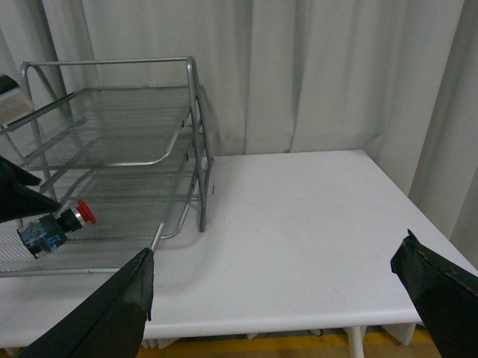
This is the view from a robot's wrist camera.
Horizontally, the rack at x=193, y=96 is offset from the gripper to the left.
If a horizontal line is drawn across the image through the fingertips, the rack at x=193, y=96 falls above it.
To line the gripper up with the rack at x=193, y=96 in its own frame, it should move 86 mm to the left and 54 mm down.
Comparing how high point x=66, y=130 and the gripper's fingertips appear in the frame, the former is higher.
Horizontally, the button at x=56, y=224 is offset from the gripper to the left.
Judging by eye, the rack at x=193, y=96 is 494 mm from the camera.
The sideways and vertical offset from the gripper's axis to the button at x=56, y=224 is 226 mm to the left and 149 mm down.
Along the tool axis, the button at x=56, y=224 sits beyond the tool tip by 202 mm.
